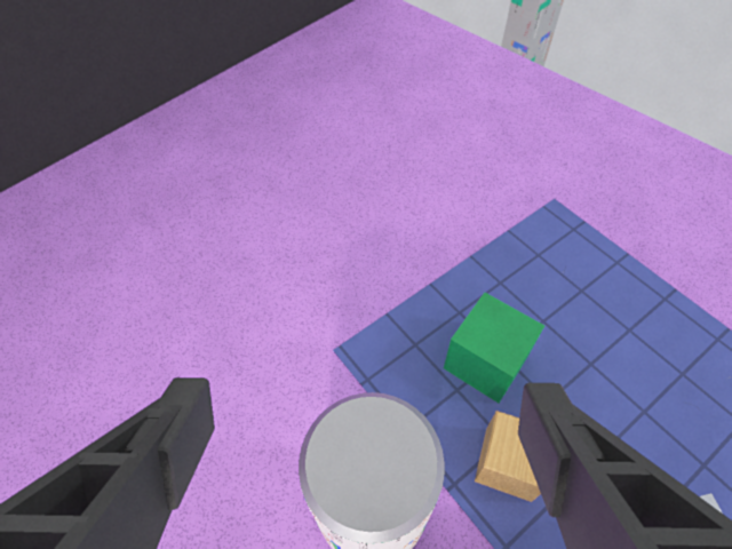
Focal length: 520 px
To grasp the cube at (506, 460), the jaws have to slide right.
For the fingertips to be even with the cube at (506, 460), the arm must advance 151 millimetres.
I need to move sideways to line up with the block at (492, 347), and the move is 84 millimetres right.
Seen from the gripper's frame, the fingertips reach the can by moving 1 millimetre right, 103 millimetres down and 91 millimetres forward.
